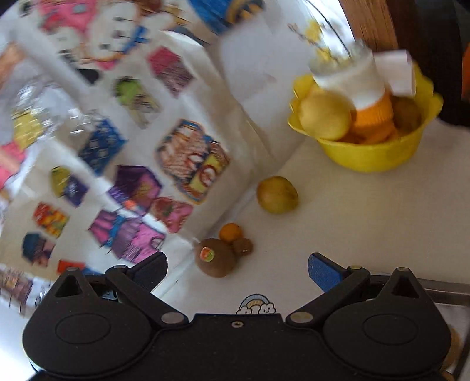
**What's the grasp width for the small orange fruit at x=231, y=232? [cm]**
~3.7 cm

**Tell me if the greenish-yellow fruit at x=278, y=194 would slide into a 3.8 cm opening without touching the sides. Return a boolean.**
false

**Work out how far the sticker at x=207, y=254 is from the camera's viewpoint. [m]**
~0.296 m

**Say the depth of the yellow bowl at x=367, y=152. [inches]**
~8.2 in

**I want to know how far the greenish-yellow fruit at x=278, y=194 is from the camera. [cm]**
~29.0 cm

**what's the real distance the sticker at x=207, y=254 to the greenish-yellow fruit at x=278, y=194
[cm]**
~12.7 cm

